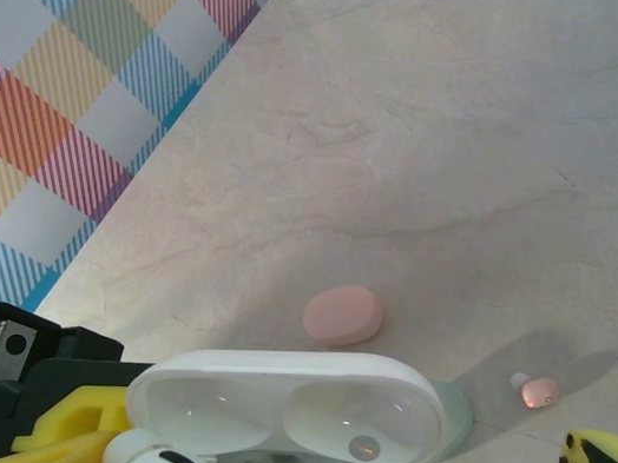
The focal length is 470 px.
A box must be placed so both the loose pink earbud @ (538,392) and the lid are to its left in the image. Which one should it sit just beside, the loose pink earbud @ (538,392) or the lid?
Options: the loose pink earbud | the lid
the loose pink earbud
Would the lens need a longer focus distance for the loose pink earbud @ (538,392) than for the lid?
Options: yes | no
yes
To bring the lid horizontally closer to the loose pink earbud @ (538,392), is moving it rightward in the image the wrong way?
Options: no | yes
no
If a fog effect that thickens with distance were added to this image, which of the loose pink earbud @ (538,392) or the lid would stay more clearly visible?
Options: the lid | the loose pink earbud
the lid
